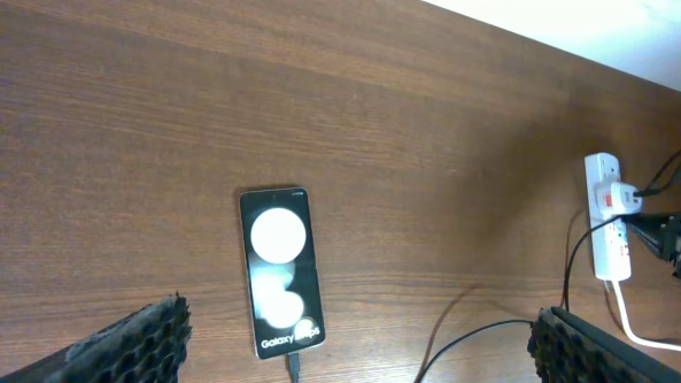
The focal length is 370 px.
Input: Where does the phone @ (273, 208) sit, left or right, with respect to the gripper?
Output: Left
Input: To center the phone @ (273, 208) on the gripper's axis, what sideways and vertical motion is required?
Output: 9.8 cm left, 11.5 cm down
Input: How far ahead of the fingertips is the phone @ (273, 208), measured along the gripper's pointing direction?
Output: 27.1 cm
